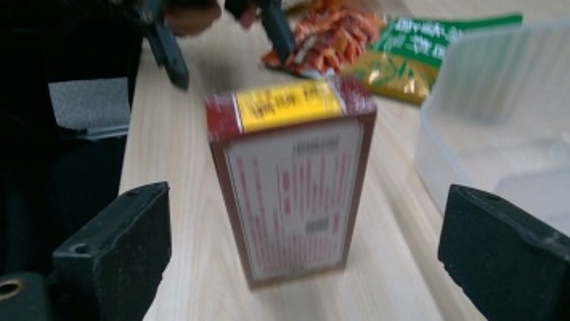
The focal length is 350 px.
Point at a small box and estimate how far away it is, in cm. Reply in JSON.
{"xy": [291, 130], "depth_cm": 11.9}
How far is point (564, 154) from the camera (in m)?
0.258
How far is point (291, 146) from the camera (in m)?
0.124
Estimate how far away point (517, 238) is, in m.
0.070
